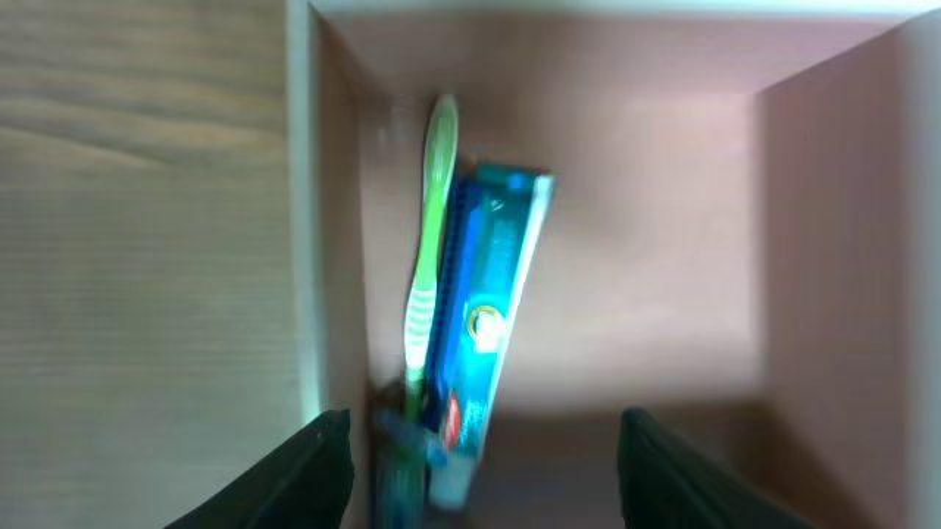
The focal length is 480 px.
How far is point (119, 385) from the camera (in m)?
0.202
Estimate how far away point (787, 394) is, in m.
0.210
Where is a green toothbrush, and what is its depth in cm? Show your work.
Pixel: (443, 125)
Opposite edges: (409, 421), (447, 94)
Size in the image = sqrt((447 - 409)^2 + (421 - 94)^2) = 329 px
True size: about 13.8 cm
Distance from the camera = focal length * true size / size in the image = 480 * 13.8 / 329 = 20.1 cm
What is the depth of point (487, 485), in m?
0.215
